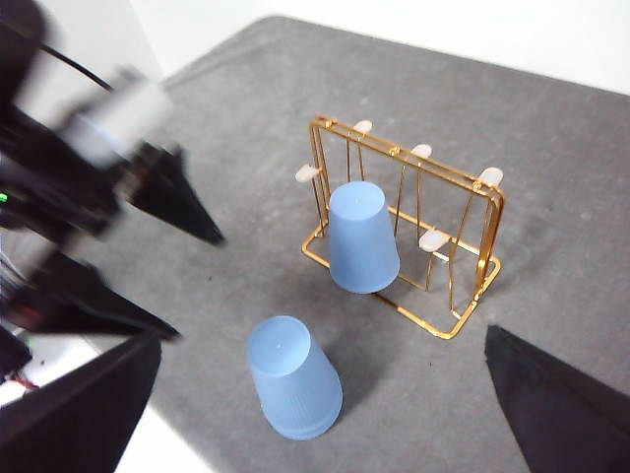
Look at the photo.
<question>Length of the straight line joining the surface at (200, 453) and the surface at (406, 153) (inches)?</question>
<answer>14.5 inches.</answer>
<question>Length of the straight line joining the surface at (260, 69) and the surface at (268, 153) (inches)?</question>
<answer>10.8 inches.</answer>
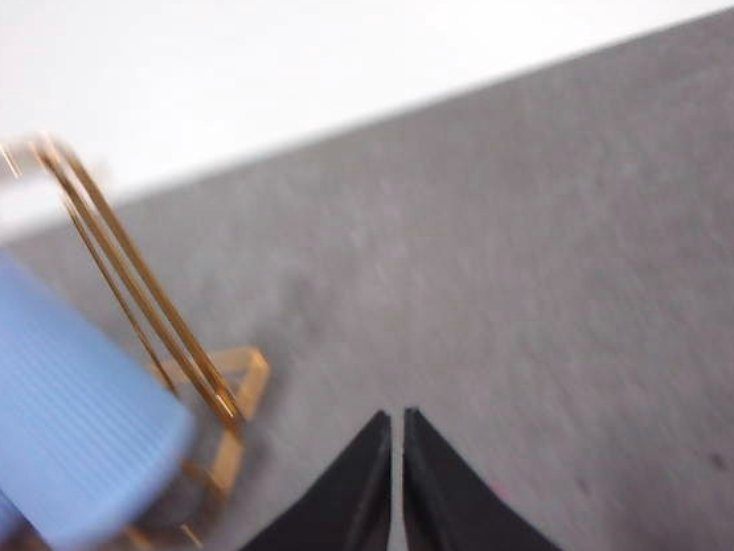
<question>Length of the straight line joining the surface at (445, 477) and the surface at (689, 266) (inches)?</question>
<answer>11.0 inches.</answer>
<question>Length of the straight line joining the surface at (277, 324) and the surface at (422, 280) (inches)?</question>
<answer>4.1 inches.</answer>
